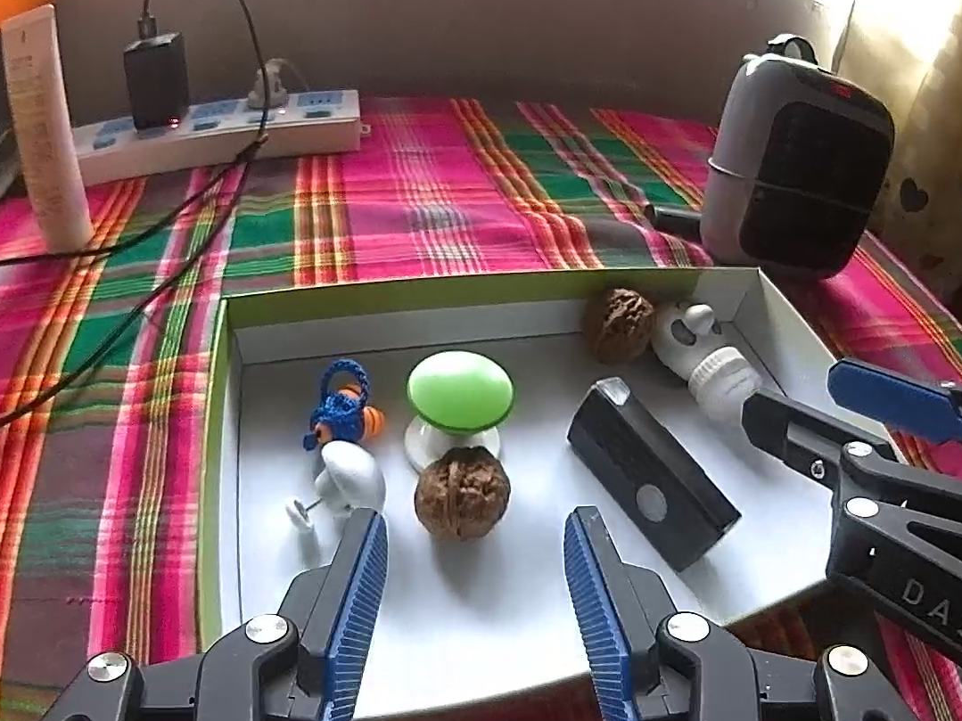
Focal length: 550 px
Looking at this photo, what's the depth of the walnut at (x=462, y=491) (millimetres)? The camera is 154 mm from the walnut at (x=462, y=491).
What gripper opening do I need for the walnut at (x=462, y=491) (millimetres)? Roughly 29 mm.
